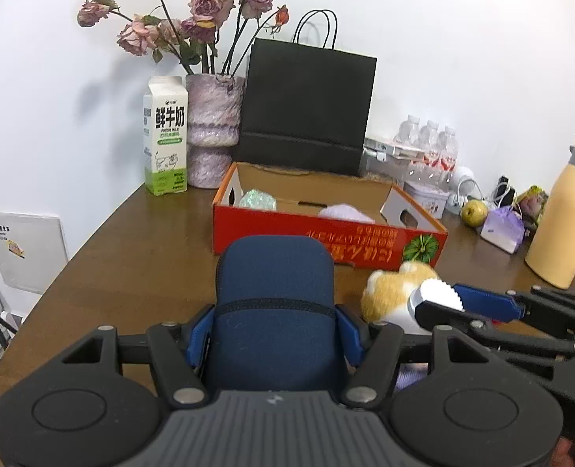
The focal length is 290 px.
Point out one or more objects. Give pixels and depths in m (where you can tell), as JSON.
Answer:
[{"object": "blue pouch", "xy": [276, 290], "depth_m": 0.139}, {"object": "red box", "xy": [317, 239]}]

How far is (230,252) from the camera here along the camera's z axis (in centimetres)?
16.7

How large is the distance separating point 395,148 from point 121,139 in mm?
648

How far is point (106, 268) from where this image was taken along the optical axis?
0.311 meters

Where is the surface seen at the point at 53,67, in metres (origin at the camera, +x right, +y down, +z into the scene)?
(-0.623, -0.454, 0.503)

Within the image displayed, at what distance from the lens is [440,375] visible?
0.203 ft

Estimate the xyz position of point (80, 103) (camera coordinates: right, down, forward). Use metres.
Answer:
(-0.532, -0.343, 0.568)

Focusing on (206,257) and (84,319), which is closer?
(84,319)

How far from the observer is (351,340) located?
0.363ft

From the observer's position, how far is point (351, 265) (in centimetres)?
39.7

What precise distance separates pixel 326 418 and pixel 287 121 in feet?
1.878

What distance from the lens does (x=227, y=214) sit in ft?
1.140

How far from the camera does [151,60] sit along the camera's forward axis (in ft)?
1.825

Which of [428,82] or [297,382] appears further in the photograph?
[428,82]

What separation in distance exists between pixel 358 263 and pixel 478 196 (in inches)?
24.40

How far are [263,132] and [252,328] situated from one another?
0.507 metres

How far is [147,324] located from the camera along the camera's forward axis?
0.822 ft

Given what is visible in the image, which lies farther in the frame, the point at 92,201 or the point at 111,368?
the point at 92,201
